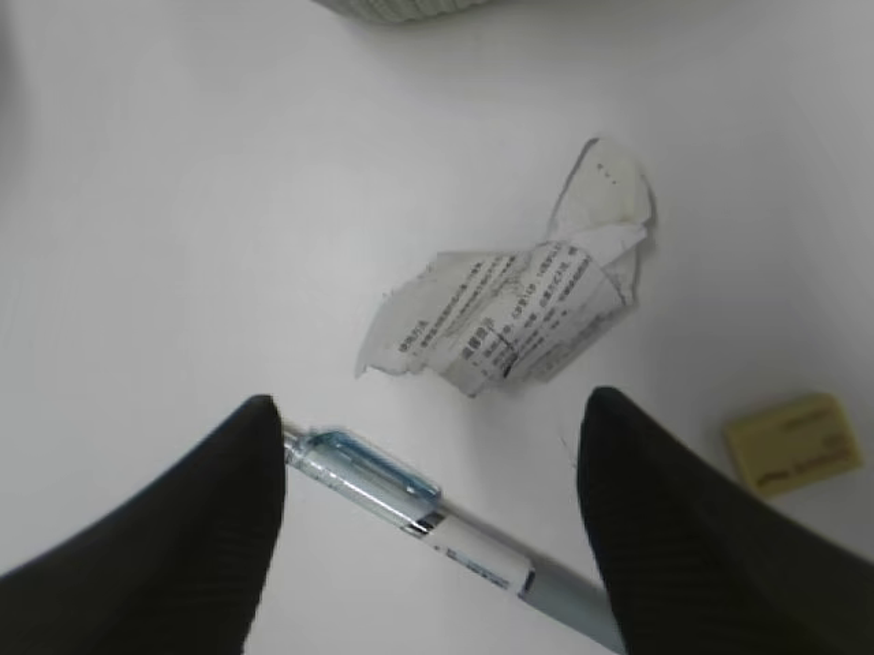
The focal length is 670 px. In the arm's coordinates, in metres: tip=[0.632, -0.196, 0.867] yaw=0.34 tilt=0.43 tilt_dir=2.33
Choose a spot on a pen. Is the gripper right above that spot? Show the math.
Pen: pixel (411, 512)
Going straight down, the gripper lands at: (463, 396)
Offset right in the picture ≈ -0.020 m
Offset up in the picture ≈ -0.042 m
Picture right, in the arm's axes = (cos(yaw), sin(yaw)) = (cos(0.34), sin(0.34)) = (0.943, 0.333)
Picture up, in the arm's axes = (-sin(yaw), cos(yaw)) = (-0.333, 0.943)
Move = offset right · picture right + offset up · picture up = -0.020 · (0.943, 0.333) + (-0.042) · (-0.333, 0.943) = (-0.005, -0.046) m
New position = tip + move = (0.632, -0.196) + (-0.005, -0.046) = (0.627, -0.242) m
Distance to move = √((-0.005)² + (-0.046)²) = 0.046 m
Lined up (within 0.02 m)? 0.046 ≥ 0.02, so no
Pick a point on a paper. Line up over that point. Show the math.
Paper: pixel (512, 314)
Going straight down, the gripper lands at: (463, 396)
Offset right in the picture ≈ 0.011 m
Offset up in the picture ≈ 0.020 m
Picture right, in the arm's axes = (cos(yaw), sin(yaw)) = (cos(0.34), sin(0.34)) = (0.943, 0.333)
Picture up, in the arm's axes = (-sin(yaw), cos(yaw)) = (-0.333, 0.943)
Move = offset right · picture right + offset up · picture up = 0.011 · (0.943, 0.333) + 0.020 · (-0.333, 0.943) = (0.004, 0.023) m
New position = tip + move = (0.632, -0.196) + (0.004, 0.023) = (0.636, -0.173) m
Distance to move = √(0.004² + 0.023²) = 0.023 m
Lined up before moving (within 0.02 m)? 0.023 ≥ 0.02, so no
